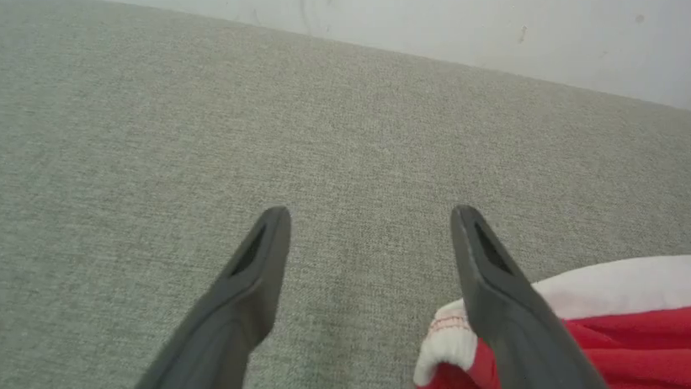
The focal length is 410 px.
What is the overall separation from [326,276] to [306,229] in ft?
0.09

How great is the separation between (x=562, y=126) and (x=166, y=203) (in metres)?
0.26

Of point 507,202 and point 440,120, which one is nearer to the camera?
point 507,202

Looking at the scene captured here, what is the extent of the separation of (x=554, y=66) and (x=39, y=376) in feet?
1.84

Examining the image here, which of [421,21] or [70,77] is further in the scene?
[421,21]

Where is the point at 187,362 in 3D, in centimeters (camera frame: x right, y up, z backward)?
(-2.4, -2.6, -6.6)

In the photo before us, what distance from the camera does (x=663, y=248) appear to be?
196mm

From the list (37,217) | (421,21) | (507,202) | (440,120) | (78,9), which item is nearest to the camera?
(37,217)

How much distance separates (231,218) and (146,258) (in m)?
0.04

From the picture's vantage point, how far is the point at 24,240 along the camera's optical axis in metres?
0.17

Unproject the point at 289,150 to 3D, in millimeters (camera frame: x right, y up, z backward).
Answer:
(-30, 24, -226)

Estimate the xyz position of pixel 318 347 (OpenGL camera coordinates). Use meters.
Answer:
(-0.009, -0.055, -0.151)

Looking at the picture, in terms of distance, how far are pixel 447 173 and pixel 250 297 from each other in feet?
0.54

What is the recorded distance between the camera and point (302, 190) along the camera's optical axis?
0.20m

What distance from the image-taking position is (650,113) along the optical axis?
1.092ft

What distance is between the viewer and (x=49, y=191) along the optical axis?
0.19m

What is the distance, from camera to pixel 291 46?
0.33 meters

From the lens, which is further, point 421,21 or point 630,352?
point 421,21

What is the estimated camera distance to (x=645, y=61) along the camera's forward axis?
1.567ft

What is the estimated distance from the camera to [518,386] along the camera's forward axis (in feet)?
0.22

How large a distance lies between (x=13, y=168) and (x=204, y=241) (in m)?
0.10

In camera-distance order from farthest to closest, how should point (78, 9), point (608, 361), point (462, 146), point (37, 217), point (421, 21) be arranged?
point (421, 21) > point (78, 9) > point (462, 146) > point (37, 217) > point (608, 361)

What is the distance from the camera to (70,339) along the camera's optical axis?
14.9 centimetres
